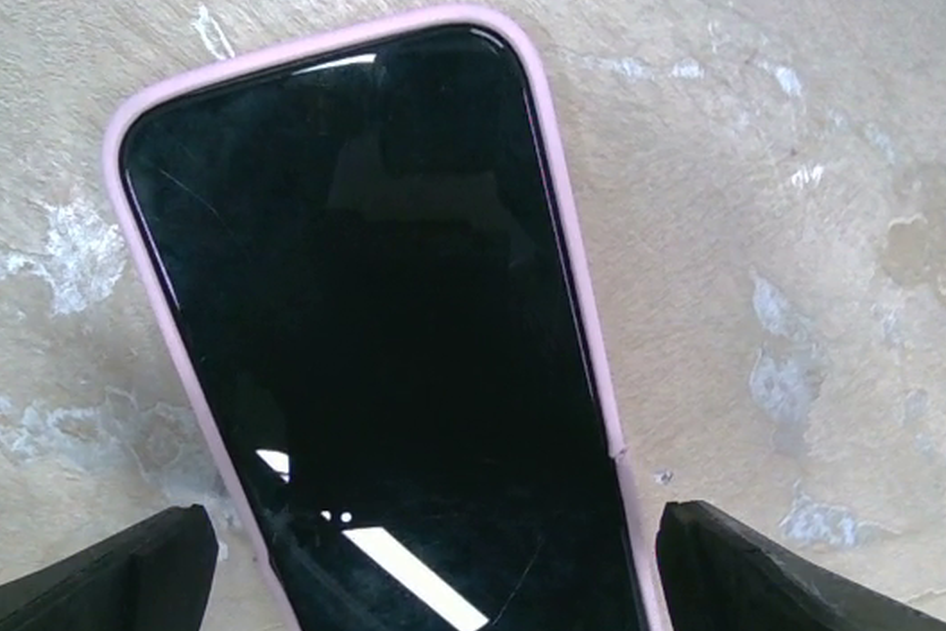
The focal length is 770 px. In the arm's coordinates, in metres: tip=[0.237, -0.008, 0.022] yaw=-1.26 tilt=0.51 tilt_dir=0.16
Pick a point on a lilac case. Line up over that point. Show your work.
Lilac case: at (438, 15)
Going straight down, the gripper lands at: (438, 512)
Offset right in the image ~ 0.000 m
Offset up in the image ~ 0.088 m
Image right, in the arm's axes = (cos(yaw), sin(yaw)) = (cos(-1.26), sin(-1.26)) = (0.306, -0.952)
Image up, in the arm's axes = (-sin(yaw), cos(yaw)) = (0.952, 0.306)
Move = offset right * image right + offset up * image up = 0.000 * (0.306, -0.952) + 0.088 * (0.952, 0.306) = (0.084, 0.027) m
Goal = tip + move = (0.237, -0.008) + (0.084, 0.027) = (0.321, 0.019) m
Length of the move = sqrt(0.084**2 + 0.027**2) = 0.088 m
Lined up already (within 0.02 m)? 0.088 >= 0.02, so no
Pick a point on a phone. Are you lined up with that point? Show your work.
Phone: at (337, 174)
Going straight down, the gripper lands at: (438, 512)
Offset right in the image ~ -0.016 m
Offset up in the image ~ 0.064 m
Image right, in the arm's axes = (cos(yaw), sin(yaw)) = (cos(-1.26), sin(-1.26)) = (0.306, -0.952)
Image up, in the arm's axes = (-sin(yaw), cos(yaw)) = (0.952, 0.306)
Move = offset right * image right + offset up * image up = -0.016 * (0.306, -0.952) + 0.064 * (0.952, 0.306) = (0.056, 0.035) m
Goal = tip + move = (0.237, -0.008) + (0.056, 0.035) = (0.293, 0.027) m
Length of the move = sqrt(0.056**2 + 0.035**2) = 0.066 m
Lined up (within 0.02 m)? 0.066 >= 0.02, so no
